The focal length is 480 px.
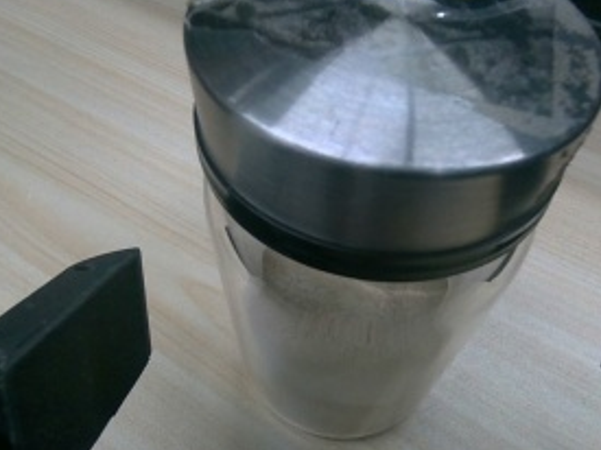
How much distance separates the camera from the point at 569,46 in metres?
0.06

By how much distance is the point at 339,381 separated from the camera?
97mm

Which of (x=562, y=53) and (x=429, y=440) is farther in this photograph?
(x=429, y=440)

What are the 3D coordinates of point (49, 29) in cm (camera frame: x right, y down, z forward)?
(-12.7, -9.9, 25.0)

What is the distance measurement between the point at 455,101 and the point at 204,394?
118 millimetres

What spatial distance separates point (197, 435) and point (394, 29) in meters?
0.12

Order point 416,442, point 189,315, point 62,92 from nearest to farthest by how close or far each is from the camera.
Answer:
point 416,442 → point 189,315 → point 62,92

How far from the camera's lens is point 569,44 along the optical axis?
6.0cm

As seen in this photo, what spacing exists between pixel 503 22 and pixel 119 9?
0.823ft

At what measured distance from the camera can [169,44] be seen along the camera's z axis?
0.24 metres

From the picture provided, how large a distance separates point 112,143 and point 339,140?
0.573ft

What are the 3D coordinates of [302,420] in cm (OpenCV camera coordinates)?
(0.1, 5.2, 12.5)

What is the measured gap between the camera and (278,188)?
56mm

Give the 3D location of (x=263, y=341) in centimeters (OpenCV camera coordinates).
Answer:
(-0.7, 2.4, 9.8)

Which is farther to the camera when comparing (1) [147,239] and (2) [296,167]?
(1) [147,239]

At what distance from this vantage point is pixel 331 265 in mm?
62

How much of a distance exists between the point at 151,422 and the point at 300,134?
0.12 meters

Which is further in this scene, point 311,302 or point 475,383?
point 475,383

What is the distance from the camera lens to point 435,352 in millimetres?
91

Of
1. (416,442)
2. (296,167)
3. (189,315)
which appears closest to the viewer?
(296,167)

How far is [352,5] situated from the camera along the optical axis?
0.06 meters

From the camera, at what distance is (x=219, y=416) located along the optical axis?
0.14 m
